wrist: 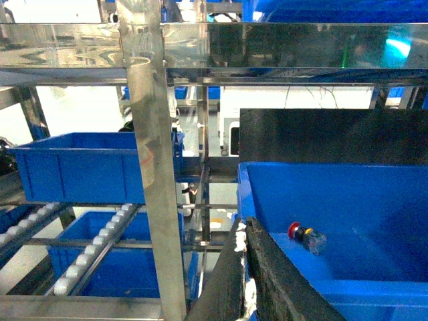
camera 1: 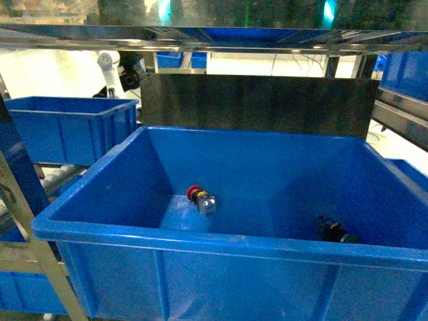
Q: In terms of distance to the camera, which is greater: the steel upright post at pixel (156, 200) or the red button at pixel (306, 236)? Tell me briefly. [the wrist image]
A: I'd go with the red button.
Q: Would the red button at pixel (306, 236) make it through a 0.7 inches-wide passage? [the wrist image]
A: No
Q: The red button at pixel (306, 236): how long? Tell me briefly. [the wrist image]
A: My estimate is 3 inches.
